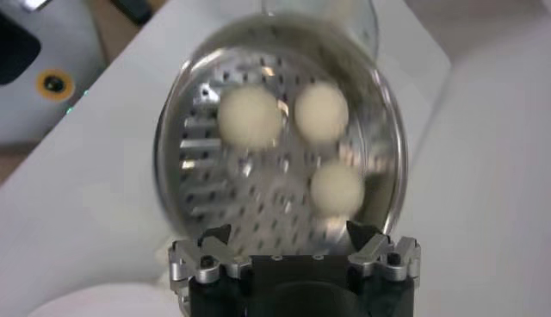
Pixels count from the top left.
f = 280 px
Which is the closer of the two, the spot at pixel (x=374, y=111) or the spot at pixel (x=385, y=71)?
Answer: spot at pixel (x=374, y=111)
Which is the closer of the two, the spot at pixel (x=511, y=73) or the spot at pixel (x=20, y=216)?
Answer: spot at pixel (x=20, y=216)
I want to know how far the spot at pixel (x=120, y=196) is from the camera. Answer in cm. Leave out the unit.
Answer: 41.4
